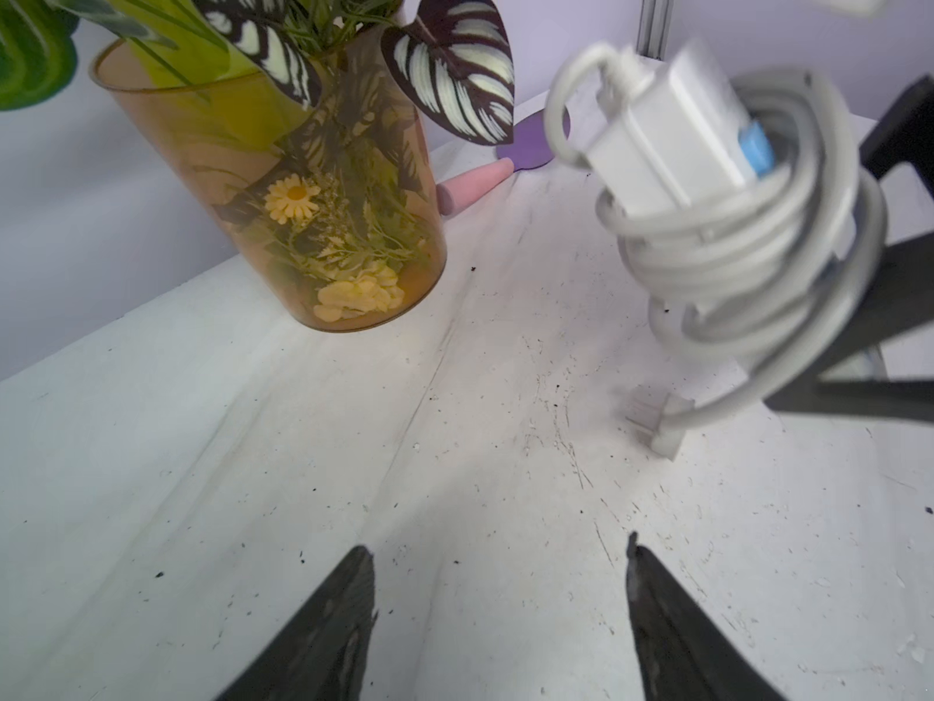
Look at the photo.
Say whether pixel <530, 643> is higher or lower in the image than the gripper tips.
lower
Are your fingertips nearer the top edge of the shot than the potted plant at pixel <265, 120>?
no
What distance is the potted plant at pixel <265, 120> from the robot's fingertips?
21.3 centimetres
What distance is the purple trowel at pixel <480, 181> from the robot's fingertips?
33.8 centimetres
